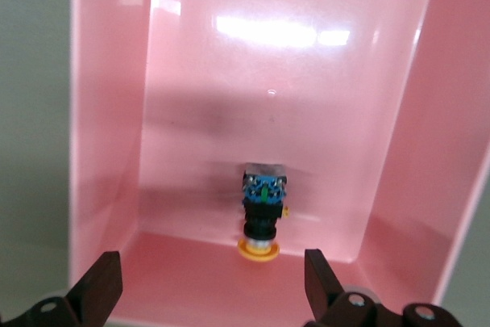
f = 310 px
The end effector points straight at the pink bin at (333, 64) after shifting 0.095 metres right and 0.113 metres up.
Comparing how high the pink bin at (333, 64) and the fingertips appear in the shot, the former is higher.
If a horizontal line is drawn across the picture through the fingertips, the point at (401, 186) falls above it.
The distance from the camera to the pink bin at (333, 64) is 0.262 metres.
